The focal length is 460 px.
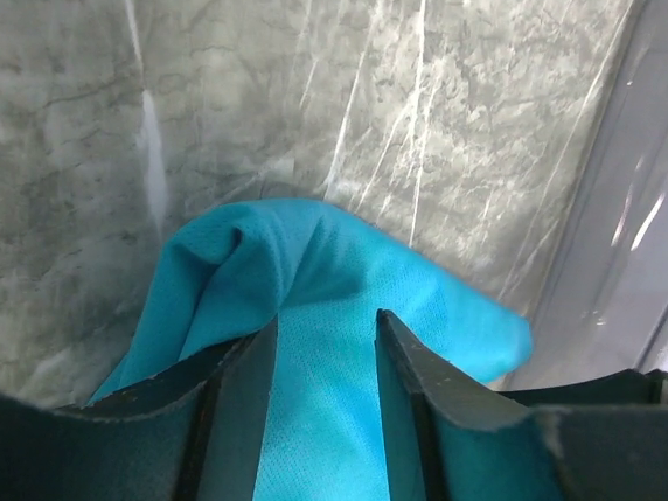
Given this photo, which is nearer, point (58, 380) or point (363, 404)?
point (58, 380)

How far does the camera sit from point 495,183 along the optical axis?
240mm

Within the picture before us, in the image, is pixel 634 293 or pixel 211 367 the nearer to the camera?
pixel 211 367

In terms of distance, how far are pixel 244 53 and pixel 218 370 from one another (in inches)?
3.05

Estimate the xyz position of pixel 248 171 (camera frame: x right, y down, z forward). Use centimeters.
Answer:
(-2.4, -2.2, 13.0)

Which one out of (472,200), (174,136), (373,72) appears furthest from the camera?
(472,200)

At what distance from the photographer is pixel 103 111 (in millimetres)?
99

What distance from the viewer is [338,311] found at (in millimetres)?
164

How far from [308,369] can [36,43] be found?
0.400ft

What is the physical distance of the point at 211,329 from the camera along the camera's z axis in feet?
0.381

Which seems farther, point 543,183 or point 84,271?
point 543,183

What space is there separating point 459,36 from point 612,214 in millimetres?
329

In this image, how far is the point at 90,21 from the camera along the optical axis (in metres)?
0.091

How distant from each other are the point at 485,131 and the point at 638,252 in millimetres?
472

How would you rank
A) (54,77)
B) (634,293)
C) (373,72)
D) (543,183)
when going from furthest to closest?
(634,293) > (543,183) > (373,72) > (54,77)

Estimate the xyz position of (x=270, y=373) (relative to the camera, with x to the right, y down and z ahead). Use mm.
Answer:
(-19, 36, 135)

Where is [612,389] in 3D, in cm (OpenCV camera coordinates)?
(14.1, 7.0, 22.4)

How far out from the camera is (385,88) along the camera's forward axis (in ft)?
0.507

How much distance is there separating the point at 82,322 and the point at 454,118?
154 mm

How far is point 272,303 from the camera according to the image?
125 millimetres

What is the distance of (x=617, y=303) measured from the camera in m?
0.579

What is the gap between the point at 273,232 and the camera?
121 mm

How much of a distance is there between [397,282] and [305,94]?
0.255 ft
